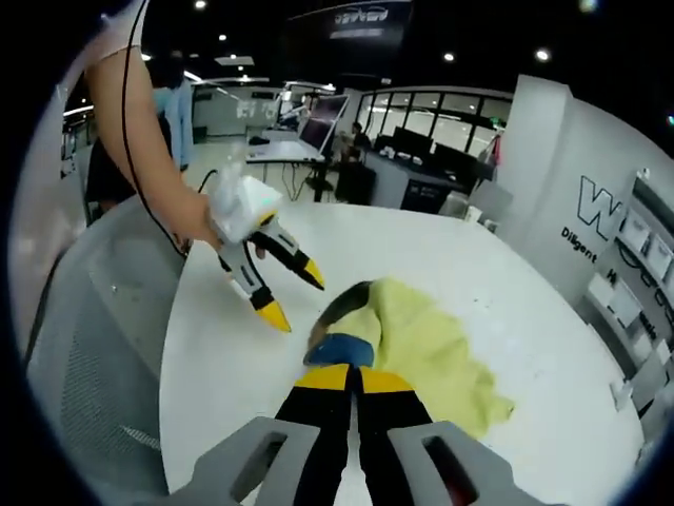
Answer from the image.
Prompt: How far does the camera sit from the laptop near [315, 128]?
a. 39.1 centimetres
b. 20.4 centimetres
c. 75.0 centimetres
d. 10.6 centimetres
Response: c

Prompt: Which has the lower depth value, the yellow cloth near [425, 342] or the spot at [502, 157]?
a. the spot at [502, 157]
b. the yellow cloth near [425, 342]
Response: b

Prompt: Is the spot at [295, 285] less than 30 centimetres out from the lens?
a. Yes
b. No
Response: b

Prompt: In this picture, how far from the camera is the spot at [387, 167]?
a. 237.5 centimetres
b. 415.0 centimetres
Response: a

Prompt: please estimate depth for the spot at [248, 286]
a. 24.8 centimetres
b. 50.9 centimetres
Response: a

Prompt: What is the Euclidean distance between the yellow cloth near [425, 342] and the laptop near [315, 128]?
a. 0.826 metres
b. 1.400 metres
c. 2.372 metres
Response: a

